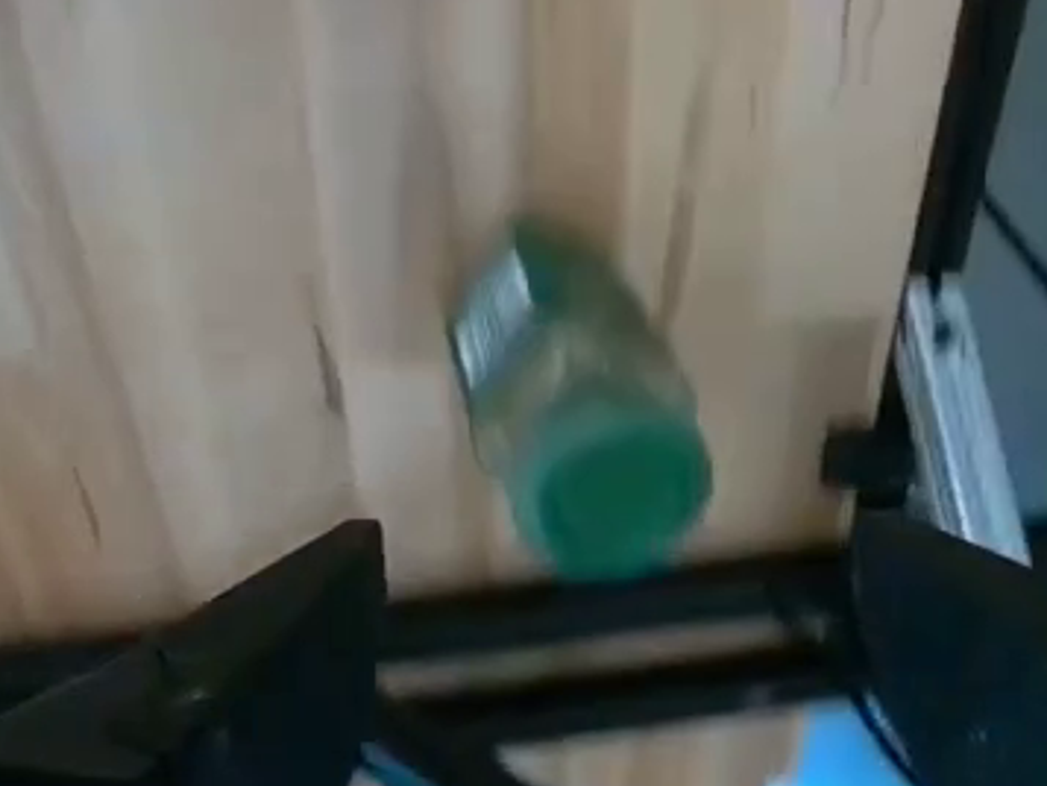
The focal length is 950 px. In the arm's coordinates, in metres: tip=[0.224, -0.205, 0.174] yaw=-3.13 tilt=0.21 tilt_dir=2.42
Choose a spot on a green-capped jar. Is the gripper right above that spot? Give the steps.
Green-capped jar: pixel (579, 394)
Spot straight below the gripper: (460, 158)
Offset right in the image ≈ 0.016 m
Offset up in the image ≈ -0.029 m
Image right, in the arm's axes = (cos(yaw), sin(yaw)) = (cos(-3.13), sin(-3.13)) = (-1.000, -0.012)
Image up, in the arm's axes = (-sin(yaw), cos(yaw)) = (0.012, -1.000)
Move = offset right * image right + offset up * image up = 0.016 * (-1.000, -0.012) + (-0.029) * (0.012, -1.000) = (-0.016, 0.029) m
Goal = tip + move = (0.224, -0.205) + (-0.016, 0.029) = (0.208, -0.176) m
Length of the move = sqrt((-0.016)^2 + 0.029^2) = 0.033 m
Lined up (within 0.02 m)? 0.033 >= 0.02, so no
